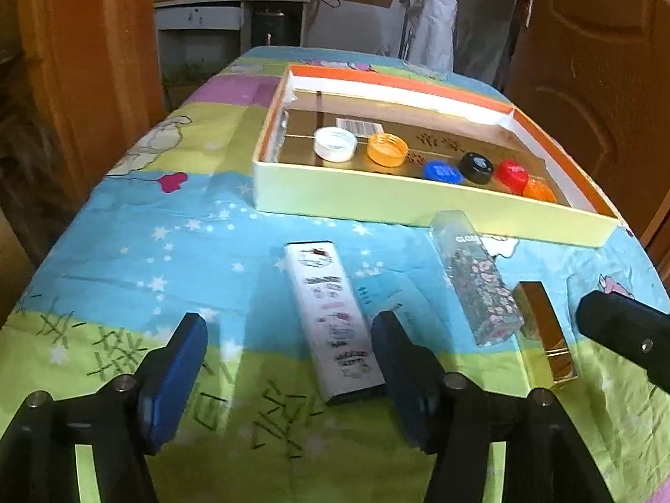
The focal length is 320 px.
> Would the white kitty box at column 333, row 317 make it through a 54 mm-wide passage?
yes
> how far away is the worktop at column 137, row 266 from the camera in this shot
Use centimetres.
15.1 cm from the camera.
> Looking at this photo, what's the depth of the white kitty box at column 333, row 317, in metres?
Close to 0.130 m.
